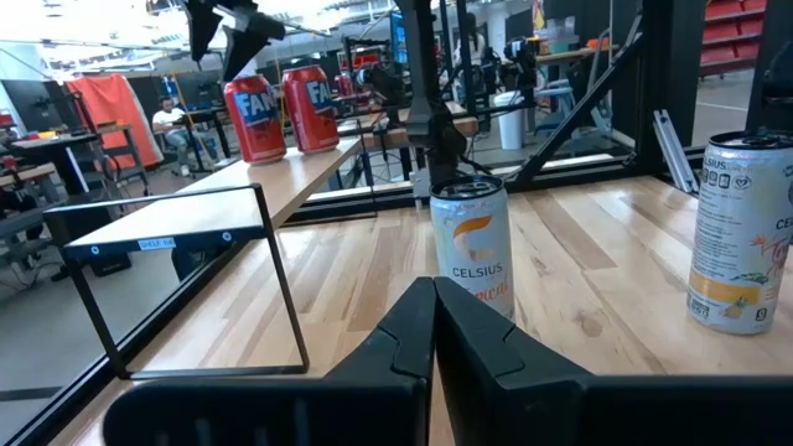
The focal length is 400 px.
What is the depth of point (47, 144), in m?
3.352
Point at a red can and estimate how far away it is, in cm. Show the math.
Location: (252, 100)
Edges: (234, 126), (277, 113)
Apparent span = sqrt((277 - 234)^2 + (126 - 113)^2) = 45 px
Actual span: about 6.8 cm
Depth = focal length * actual span / apparent span = 400 * 6.8 / 45 = 60.4 cm
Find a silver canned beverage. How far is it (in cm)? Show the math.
Location: (468, 197)
Edges: (438, 252), (510, 246)
Apparent span = sqrt((510 - 438)^2 + (252 - 246)^2) = 72 px
Actual span: about 5.4 cm
Depth = focal length * actual span / apparent span = 400 * 5.4 / 72 = 30.0 cm
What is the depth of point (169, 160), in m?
4.044
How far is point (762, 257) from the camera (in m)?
0.294
